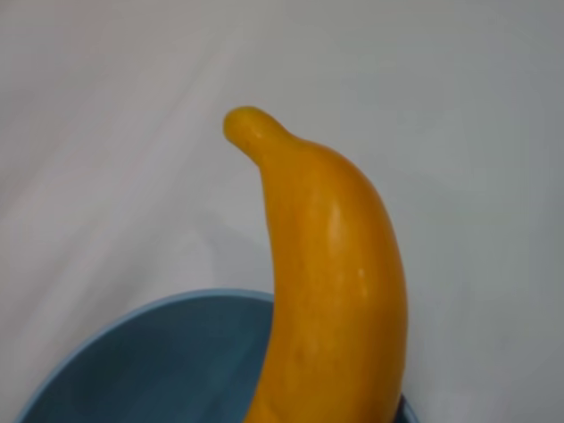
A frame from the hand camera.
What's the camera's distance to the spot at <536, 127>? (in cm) 29.9
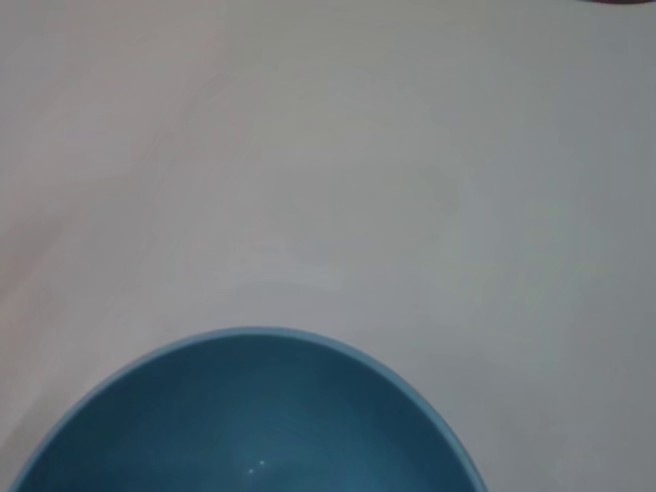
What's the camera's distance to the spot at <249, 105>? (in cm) 39.0
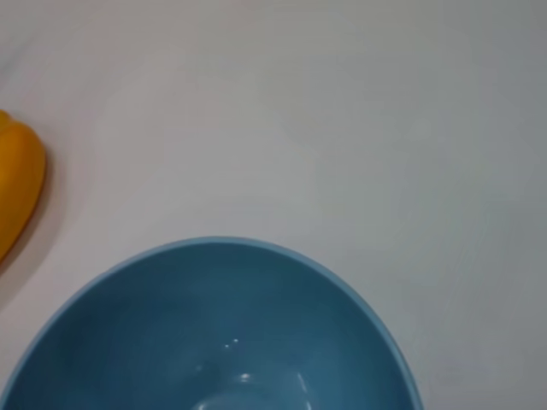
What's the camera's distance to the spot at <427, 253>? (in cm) 26.2
